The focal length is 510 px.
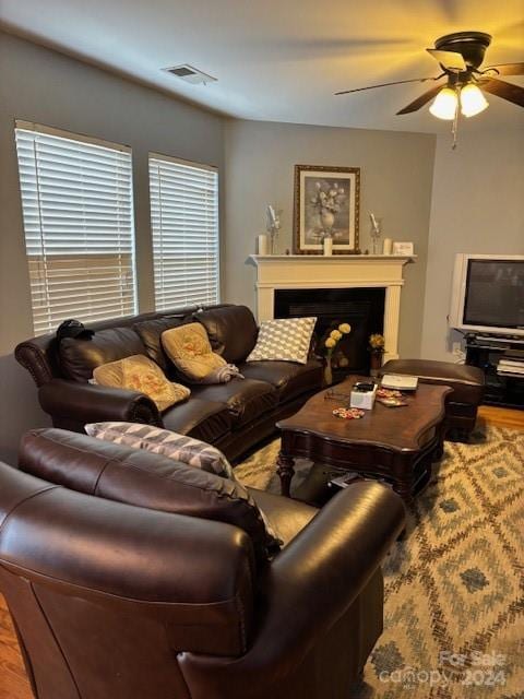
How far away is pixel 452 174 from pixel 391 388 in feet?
9.92

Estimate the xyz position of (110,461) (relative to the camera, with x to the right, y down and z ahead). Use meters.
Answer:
(-0.38, 0.28, 1.29)

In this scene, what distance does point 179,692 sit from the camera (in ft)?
3.58

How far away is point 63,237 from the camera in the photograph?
3332 millimetres

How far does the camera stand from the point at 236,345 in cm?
409

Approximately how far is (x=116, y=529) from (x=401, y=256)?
4729 mm

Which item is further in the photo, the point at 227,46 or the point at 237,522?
the point at 227,46

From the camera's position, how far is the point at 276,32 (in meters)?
2.75

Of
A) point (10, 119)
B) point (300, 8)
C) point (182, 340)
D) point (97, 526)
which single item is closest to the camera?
point (97, 526)

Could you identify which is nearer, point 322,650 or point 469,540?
point 322,650

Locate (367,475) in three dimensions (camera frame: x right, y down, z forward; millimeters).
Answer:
(540, 647, 2625)

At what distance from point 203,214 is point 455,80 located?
255 cm

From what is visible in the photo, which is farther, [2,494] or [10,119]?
[10,119]

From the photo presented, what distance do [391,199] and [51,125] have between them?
336 centimetres

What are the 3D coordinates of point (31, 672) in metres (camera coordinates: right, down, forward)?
(-0.66, 0.92, 1.46)

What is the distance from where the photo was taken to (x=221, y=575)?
3.02 ft

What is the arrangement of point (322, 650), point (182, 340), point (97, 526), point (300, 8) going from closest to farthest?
point (97, 526)
point (322, 650)
point (300, 8)
point (182, 340)

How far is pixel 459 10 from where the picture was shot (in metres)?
2.47

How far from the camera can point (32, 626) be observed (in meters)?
1.28

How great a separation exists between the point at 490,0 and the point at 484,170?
2.95 meters

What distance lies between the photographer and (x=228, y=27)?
2.69 meters

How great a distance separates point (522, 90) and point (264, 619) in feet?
9.33

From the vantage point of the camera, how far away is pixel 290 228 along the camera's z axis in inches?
201
